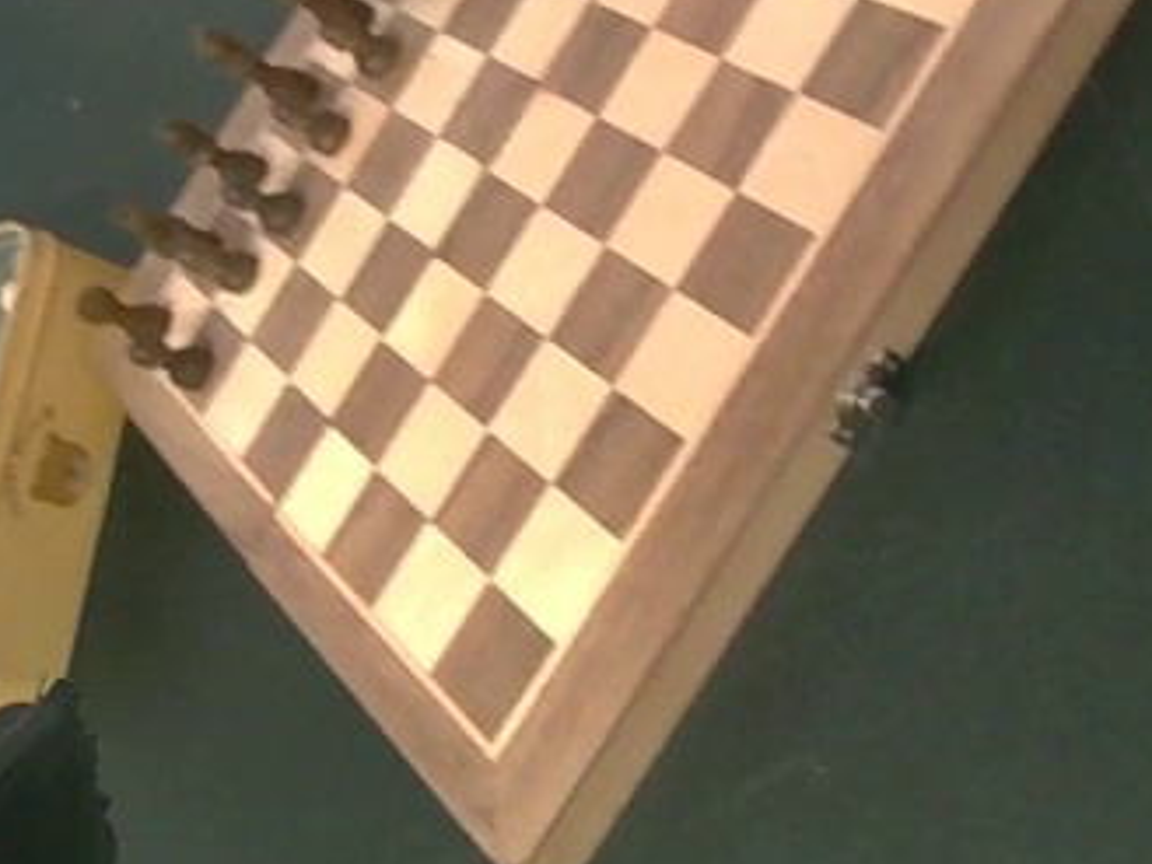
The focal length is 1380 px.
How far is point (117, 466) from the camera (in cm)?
52.6
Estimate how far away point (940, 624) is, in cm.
31.6
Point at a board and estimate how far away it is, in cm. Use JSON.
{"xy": [684, 155], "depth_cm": 37.8}
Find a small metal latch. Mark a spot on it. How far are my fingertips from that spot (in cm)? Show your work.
Where the fingertips would meet: pixel (659, 767), depth ≈ 9.6 cm
Small metal latch: pixel (870, 400), depth ≈ 33.1 cm
Forward = object depth − fingertip depth = 33.1 − 9.6 = 23.5 cm
Right of the fingertips ≈ 5.7 cm
Down from the fingertips ≈ -0.7 cm
Total distance = √(forward² + right² + down²) = √(23.5² + 5.7² + (-0.7)²) = 24.2 cm
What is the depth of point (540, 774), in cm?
33.6
